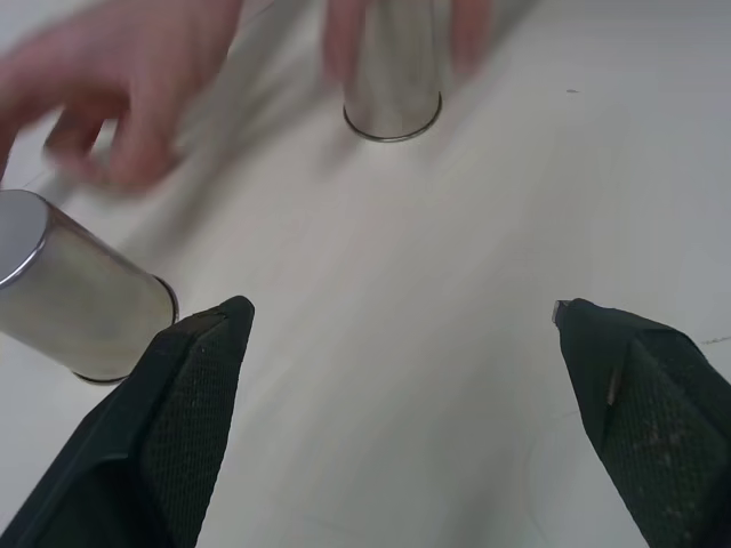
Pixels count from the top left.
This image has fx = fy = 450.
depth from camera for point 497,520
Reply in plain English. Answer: Maybe 15.8 centimetres.
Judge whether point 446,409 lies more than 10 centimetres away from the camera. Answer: Yes
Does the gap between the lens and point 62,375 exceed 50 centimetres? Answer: No
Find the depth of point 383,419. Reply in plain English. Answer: I'd say 18.5 centimetres.
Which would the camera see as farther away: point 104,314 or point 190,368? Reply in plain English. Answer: Point 104,314 is further.
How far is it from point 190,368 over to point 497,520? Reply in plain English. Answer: Estimated: 13.6 centimetres.
